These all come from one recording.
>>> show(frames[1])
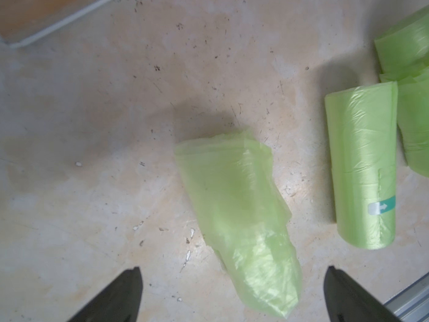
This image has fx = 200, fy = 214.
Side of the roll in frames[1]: right.
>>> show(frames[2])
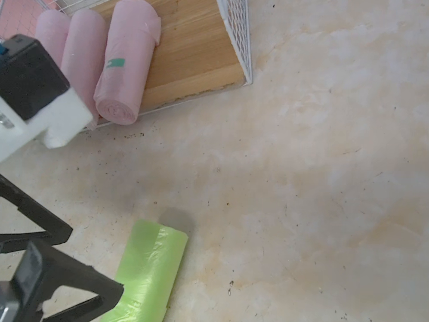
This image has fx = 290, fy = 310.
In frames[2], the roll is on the left.
